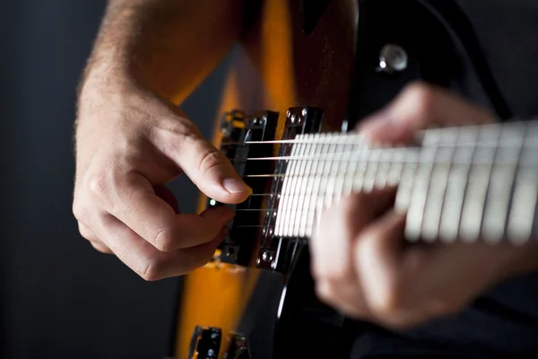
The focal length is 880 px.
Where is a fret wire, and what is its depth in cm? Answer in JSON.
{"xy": [501, 190], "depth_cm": 39.0}
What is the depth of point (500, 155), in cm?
39.3
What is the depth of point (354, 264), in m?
0.43
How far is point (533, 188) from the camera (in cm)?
37.8
